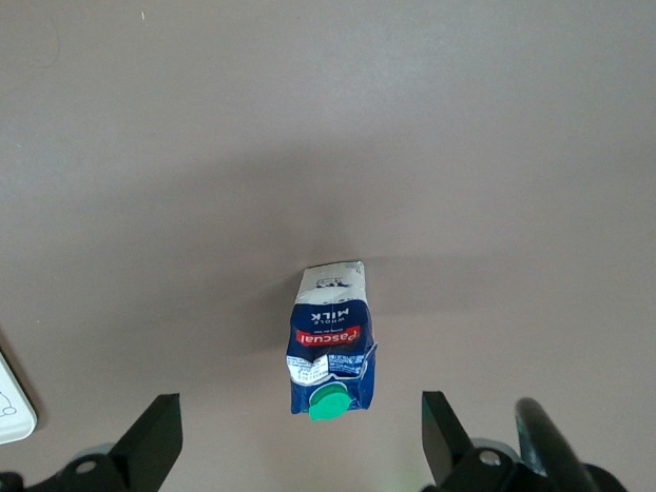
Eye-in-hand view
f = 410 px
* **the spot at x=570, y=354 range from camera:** 54.3 cm.
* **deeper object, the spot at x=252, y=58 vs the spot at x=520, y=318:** The spot at x=520, y=318.
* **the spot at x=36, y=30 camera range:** 42.2 cm.
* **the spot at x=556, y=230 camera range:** 48.9 cm.
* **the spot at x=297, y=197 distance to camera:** 47.7 cm.
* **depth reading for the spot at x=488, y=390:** 56.1 cm.
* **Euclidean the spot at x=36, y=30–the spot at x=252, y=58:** 22.4 cm.
